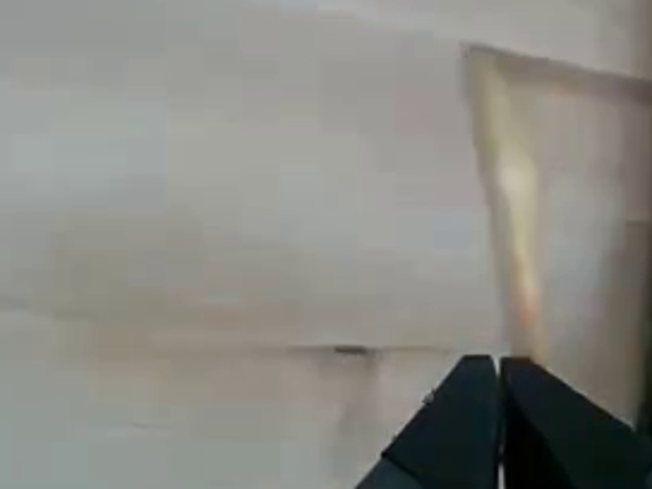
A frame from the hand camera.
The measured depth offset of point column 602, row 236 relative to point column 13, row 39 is 3.6 cm.
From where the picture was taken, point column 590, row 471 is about 6.9 cm away.
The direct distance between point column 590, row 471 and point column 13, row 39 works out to 17.9 cm.
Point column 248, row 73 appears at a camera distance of 21.2 cm.
